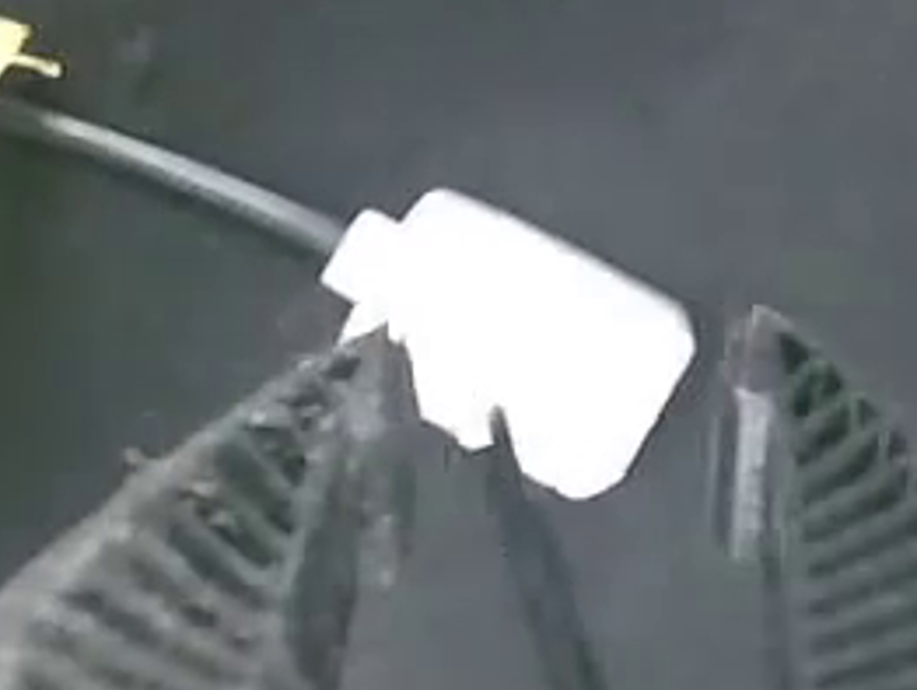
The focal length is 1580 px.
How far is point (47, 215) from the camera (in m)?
0.255
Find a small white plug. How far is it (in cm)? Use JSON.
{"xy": [526, 337], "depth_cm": 25.7}
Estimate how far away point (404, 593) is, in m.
0.268
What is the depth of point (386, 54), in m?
0.254
